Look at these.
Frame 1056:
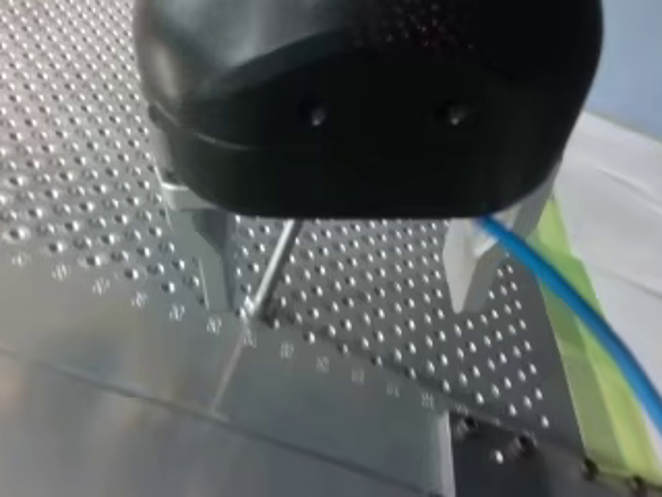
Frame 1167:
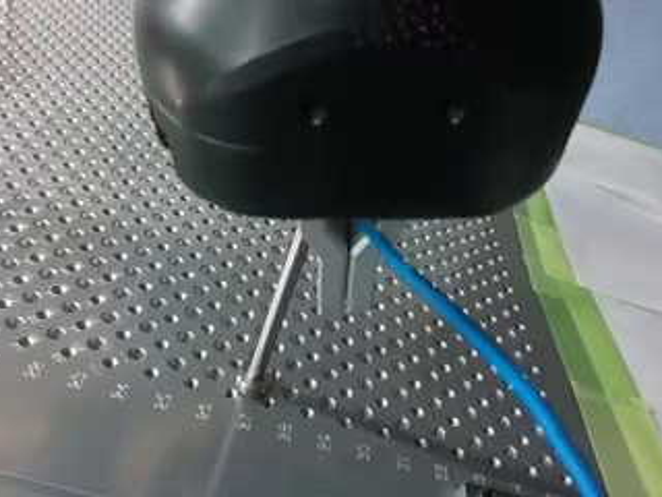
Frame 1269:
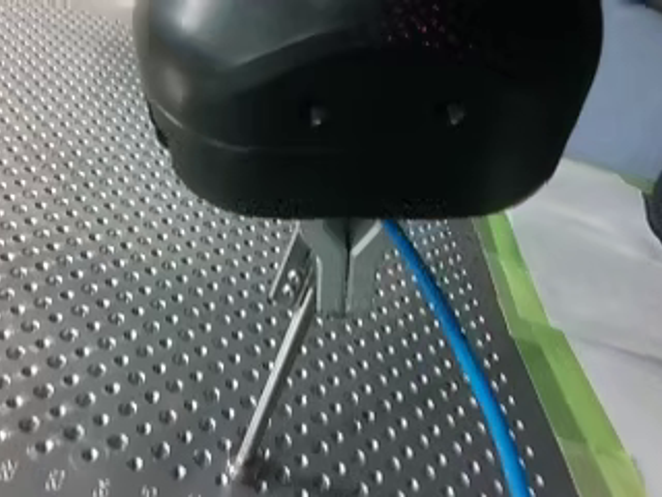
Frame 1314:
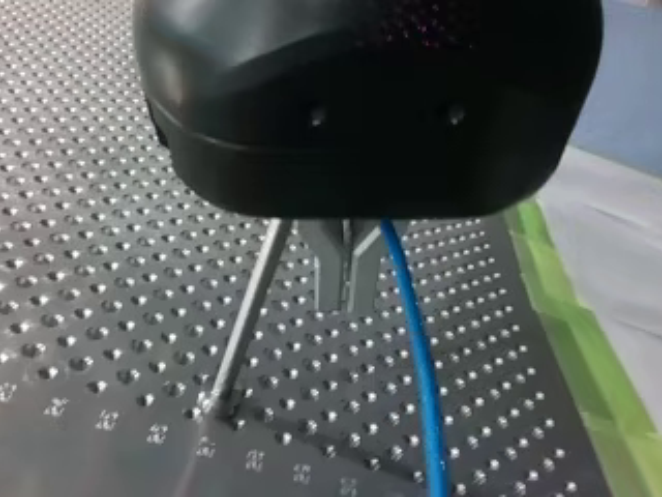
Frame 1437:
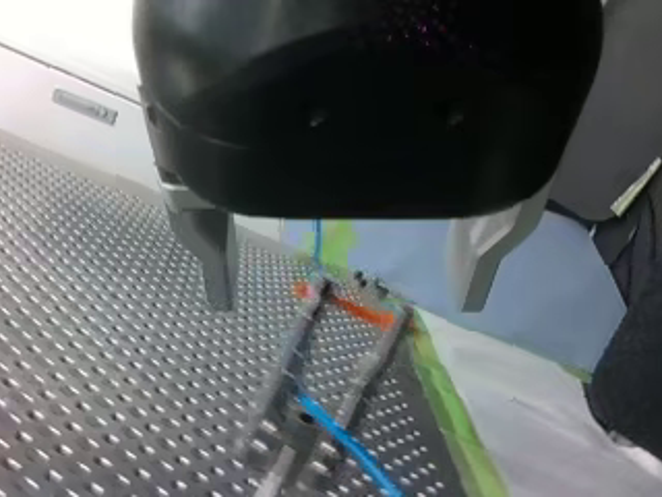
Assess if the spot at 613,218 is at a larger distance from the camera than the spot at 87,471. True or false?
true

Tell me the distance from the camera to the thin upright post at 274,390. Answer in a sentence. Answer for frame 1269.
The distance from the camera to the thin upright post at 274,390 comes out to 26.9 cm.

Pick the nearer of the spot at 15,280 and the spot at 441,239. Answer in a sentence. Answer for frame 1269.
Looking at the spot at 15,280 and the spot at 441,239, what sits nearer the lens is the spot at 15,280.

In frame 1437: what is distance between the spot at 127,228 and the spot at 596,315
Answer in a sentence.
The straight-line distance between the spot at 127,228 and the spot at 596,315 is 83.3 cm.

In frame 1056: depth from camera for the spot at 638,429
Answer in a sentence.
Looking through the camera, the spot at 638,429 is about 38.4 cm away.

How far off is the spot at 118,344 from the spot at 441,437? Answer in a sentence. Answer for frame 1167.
The direct distance between the spot at 441,437 and the spot at 118,344 works out to 17.3 cm.

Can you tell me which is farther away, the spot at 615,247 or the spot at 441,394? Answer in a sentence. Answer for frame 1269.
Of the spot at 615,247 and the spot at 441,394, the camera is farther from the spot at 615,247.

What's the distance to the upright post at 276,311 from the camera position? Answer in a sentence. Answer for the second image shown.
Measured from the camera, the upright post at 276,311 is 28.6 cm away.

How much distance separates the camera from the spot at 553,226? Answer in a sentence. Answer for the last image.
From the look of it, the spot at 553,226 is 131.2 cm from the camera.

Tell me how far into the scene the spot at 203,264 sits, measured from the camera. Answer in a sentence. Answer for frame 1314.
The estimated depth of the spot at 203,264 from the camera is 34.6 cm.

